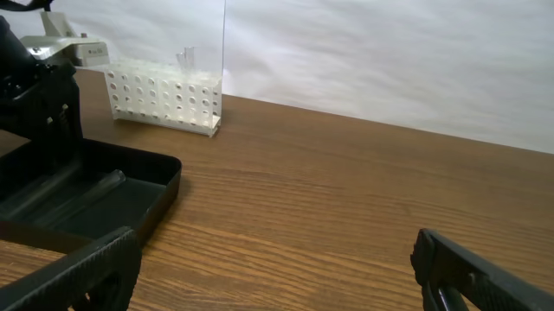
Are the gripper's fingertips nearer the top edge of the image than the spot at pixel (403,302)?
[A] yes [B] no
[A]

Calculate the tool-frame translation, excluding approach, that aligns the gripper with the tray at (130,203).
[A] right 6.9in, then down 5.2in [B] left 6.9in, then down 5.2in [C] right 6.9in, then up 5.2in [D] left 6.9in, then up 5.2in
[B]

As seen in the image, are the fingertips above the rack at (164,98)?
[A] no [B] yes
[A]

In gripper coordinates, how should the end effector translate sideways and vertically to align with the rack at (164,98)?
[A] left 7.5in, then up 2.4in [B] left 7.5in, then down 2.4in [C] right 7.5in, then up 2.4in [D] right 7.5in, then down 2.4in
[B]

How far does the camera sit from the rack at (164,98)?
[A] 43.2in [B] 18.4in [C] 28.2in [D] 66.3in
[B]

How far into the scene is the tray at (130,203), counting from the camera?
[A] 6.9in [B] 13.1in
[B]

